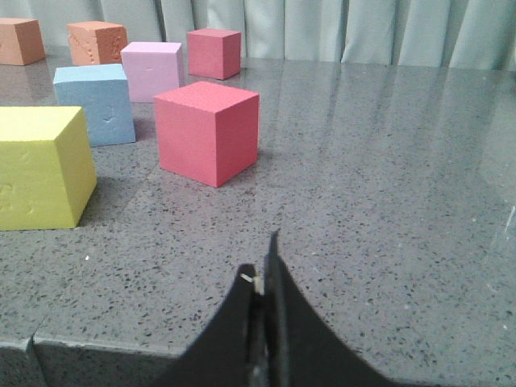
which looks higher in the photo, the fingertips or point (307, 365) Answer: the fingertips
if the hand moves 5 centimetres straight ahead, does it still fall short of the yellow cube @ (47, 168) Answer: yes
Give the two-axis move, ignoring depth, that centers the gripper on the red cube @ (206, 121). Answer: left 3.9 centimetres / up 1.3 centimetres
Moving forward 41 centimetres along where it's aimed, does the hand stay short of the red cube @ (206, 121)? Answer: no
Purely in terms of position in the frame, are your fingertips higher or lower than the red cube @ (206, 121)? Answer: lower
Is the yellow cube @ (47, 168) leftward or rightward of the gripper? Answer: left
